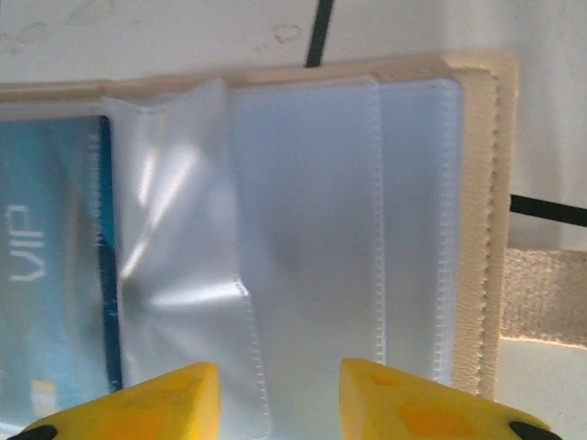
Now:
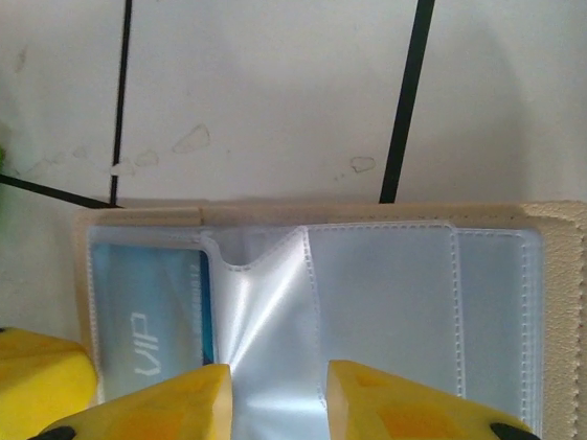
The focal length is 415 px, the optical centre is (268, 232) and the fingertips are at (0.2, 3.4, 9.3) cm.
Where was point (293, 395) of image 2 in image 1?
[206, 284]
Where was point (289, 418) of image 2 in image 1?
[201, 311]
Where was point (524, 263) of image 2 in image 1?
[445, 114]
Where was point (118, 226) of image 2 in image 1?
out of view
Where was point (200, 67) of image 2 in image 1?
out of view
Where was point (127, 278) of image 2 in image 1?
[1, 162]
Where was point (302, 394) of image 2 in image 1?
[217, 282]
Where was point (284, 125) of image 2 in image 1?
out of view
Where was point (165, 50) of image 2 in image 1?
out of view
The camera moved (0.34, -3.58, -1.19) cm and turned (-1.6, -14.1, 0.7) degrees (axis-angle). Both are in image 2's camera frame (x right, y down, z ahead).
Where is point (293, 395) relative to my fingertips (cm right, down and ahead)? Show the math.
Same point in image 1: (206, 284)
Lens distortion: small
Without the rotation = (206, 284) rotated by (1.6, 14.1, -0.7) degrees = (309, 272)
Disparity in y = 272 - 395 = -123 px
Pixels from centre = 272 - 232 = 40 px
Depth = (focal length × move down - pixels from centre × move ahead) / disparity = (415 × (-3.58) - 40 × (-1.19)) / (-123) = (-1485.7 - (-47.6)) / (-123) = -1438.1 / (-123) = 11.7 cm
Right of the camera = (x - centre x) × depth / focal length = (293 - 268) × 11.7 / 415 = 0.7 cm
Down from the camera = (y - centre y) × depth / focal length = (395 - 232) × 11.7 / 415 = 4.6 cm
From the fingertips = (right, down, depth) - fingertips = (0.7, 4.6, 11.7) - (0.2, 3.4, 9.3) = (0.5, 1.2, 2.4) cm
Between the fingers? no
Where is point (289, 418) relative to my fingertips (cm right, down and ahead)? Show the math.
Same point in image 1: (201, 311)
Lens distortion: small
Without the rotation = (201, 311) rotated by (1.6, 14.1, -0.7) degrees = (305, 299)
Disparity in y = 299 - 418 = -119 px
Pixels from centre = 299 - 232 = 67 px
Depth = (focal length × move down - pixels from centre × move ahead) / disparity = (415 × (-3.58) - 67 × (-1.19)) / (-119) = (-1485.7 - (-79.73)) / (-119) = -1405.97 / (-119) = 11.8 cm
Right of the camera = (x - centre x) × depth / focal length = (289 - 268) × 11.8 / 415 = 0.6 cm
Down from the camera = (y - centre y) × depth / focal length = (418 - 232) × 11.8 / 415 = 5.3 cm
From the fingertips = (right, down, depth) - fingertips = (0.6, 5.3, 11.8) - (0.2, 3.4, 9.3) = (0.4, 1.9, 2.5) cm
Between the fingers? no
